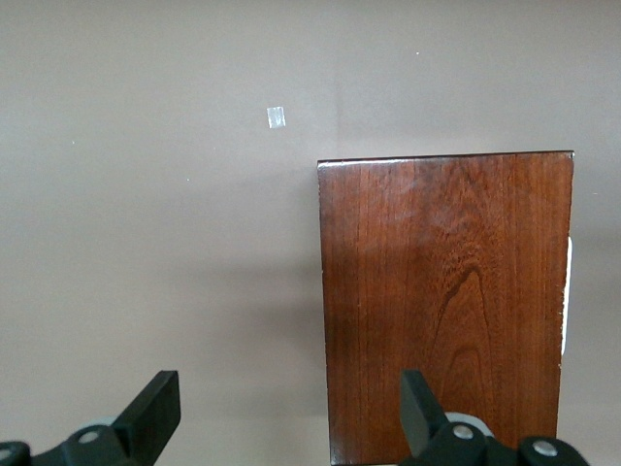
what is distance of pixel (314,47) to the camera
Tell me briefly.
Roughly 55.1 centimetres from the viewpoint.
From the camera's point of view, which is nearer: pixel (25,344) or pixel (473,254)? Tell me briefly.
pixel (473,254)
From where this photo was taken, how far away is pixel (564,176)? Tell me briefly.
I'd say 37.4 centimetres.
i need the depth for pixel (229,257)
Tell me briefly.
Looks like 60.1 centimetres.
